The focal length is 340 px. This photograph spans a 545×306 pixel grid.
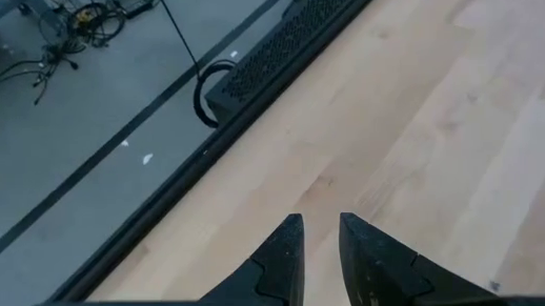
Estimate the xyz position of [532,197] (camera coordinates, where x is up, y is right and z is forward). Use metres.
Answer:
(-0.043, 0.251, 0.314)

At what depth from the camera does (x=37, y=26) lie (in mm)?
2552

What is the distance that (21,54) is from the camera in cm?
239.6

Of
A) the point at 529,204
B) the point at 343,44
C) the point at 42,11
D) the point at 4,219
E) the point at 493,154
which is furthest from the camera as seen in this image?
the point at 42,11

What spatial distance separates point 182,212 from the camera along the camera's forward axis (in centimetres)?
38.5

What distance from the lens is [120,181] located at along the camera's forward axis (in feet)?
5.177

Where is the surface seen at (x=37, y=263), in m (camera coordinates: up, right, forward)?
(-0.459, -0.974, 1.426)

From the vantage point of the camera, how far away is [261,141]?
417mm

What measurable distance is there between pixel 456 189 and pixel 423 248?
2.90 inches

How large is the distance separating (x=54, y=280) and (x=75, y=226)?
226 millimetres

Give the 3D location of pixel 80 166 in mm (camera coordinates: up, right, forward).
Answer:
(-68, -934, 1690)

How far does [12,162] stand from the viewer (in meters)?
1.809

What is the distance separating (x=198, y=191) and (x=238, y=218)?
0.062 meters

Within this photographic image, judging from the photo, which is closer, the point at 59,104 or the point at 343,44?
the point at 343,44

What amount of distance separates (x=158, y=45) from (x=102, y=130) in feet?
2.161

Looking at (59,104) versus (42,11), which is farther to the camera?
(42,11)

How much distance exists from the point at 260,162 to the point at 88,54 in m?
2.266

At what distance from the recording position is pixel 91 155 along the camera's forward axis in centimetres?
171.6

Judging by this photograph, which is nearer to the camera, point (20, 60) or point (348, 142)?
point (348, 142)

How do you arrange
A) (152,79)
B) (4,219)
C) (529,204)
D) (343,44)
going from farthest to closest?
(152,79) > (4,219) > (343,44) > (529,204)

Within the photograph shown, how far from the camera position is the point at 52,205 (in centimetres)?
158.8

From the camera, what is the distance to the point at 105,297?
349 mm

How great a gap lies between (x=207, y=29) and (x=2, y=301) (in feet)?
5.495
